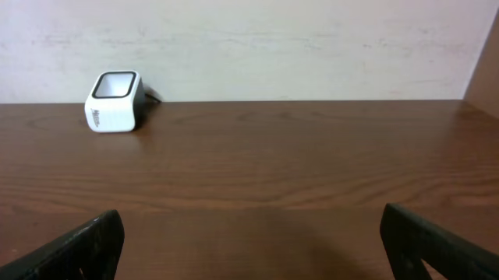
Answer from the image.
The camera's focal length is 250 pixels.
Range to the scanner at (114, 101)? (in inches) I'd say 18 in.
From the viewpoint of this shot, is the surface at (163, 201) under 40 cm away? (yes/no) Yes
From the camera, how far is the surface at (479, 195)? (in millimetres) I'd say 332 mm.
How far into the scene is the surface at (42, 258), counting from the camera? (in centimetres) 6 cm or so.
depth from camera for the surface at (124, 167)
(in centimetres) Depth: 39 cm.
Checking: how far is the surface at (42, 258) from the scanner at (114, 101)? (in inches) Somewhere around 18 in.
